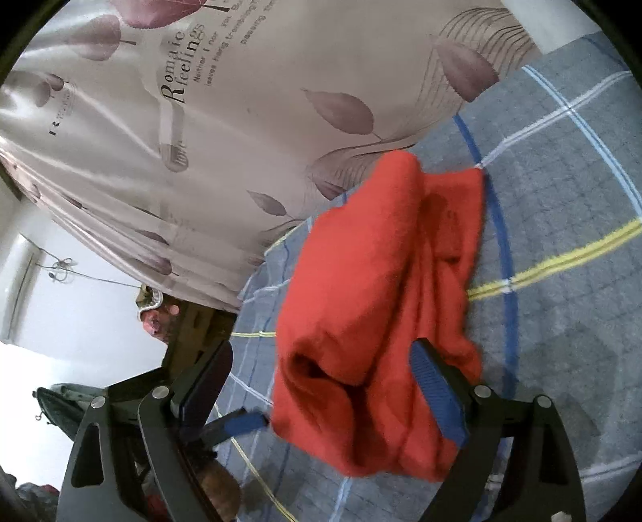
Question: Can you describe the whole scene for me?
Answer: A folded red cloth lies on a grey-blue checked fabric surface, with black gripper jaws with blue pads reaching in from the bottom. A pale, shiny curtain printed with leaves and lettering hangs behind it. The view is tilted, and a white wall with a cable and some dark items shows at the left.

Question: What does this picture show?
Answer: It shows a tilted close-up of a folded red cloth on grey-blue checked fabric, with a gripper's black jaws in front and a leaf-print curtain behind.

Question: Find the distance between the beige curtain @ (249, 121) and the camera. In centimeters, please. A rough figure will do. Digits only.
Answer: 27

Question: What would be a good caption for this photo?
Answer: Black gripper jaws beside a folded red cloth on a checked fabric.

